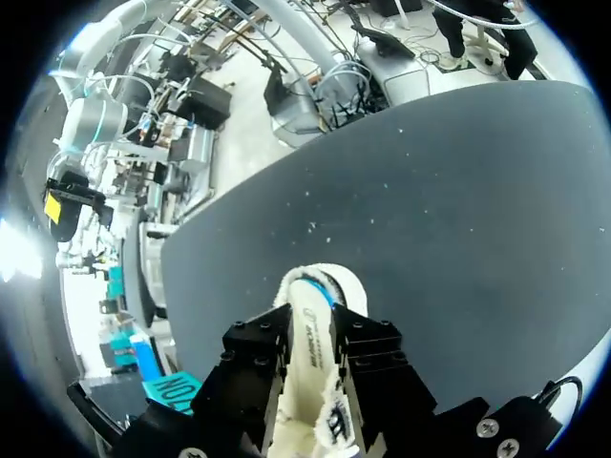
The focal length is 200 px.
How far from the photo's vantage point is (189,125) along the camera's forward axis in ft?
5.21

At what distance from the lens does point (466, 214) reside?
0.14 metres

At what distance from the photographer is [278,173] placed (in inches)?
10.11

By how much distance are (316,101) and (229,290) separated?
83.7 centimetres

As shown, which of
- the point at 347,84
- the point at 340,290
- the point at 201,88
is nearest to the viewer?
the point at 340,290

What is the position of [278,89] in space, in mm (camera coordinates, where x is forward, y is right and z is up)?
(776, -156, 695)

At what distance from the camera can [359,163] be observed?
0.20 m

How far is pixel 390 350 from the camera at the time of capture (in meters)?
0.07

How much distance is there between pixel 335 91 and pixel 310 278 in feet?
3.19

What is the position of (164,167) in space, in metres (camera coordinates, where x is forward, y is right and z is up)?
(1.757, -1.658, 0.759)

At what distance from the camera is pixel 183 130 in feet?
5.11

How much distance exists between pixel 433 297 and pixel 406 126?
17.1 centimetres

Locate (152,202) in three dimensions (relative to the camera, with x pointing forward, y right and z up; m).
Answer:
(2.307, -2.371, 0.471)

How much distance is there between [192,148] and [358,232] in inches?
74.84

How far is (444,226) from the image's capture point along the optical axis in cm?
15.0

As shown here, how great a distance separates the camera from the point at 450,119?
146 mm

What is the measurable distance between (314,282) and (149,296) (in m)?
1.19

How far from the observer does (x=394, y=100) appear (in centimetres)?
72.9

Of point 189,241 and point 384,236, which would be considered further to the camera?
point 189,241

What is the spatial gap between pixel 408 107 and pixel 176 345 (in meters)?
0.75

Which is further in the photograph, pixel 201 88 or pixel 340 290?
pixel 201 88

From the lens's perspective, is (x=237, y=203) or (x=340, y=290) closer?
(x=340, y=290)

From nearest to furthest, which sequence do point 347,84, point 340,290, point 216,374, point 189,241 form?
point 216,374 → point 340,290 → point 189,241 → point 347,84
